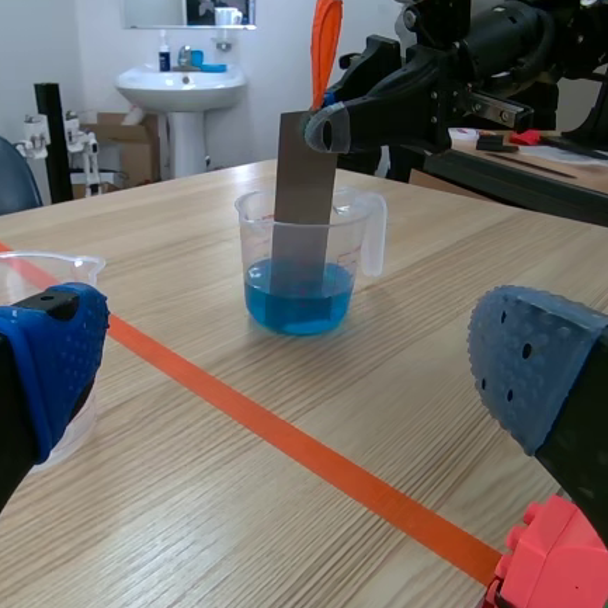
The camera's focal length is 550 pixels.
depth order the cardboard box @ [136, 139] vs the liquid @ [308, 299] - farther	The cardboard box
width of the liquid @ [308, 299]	0.07 m
